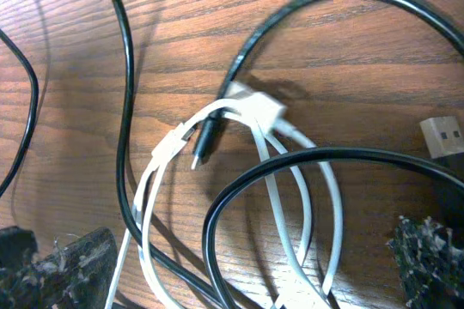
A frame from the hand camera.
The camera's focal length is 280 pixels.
Query: To place a cup beside the USB plug located at (448, 136) on the side away from the small dark plug located at (205, 135), should it go left or right of the USB plug located at (448, 136) in the image? Format: JSON
Result: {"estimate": "right"}
Query: If you tore the picture into two strips with a vertical tear separating the small dark plug located at (205, 135) from the USB plug located at (448, 136), which strip would the USB plug located at (448, 136) be on, the right or left strip? Format: JSON
Result: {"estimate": "right"}
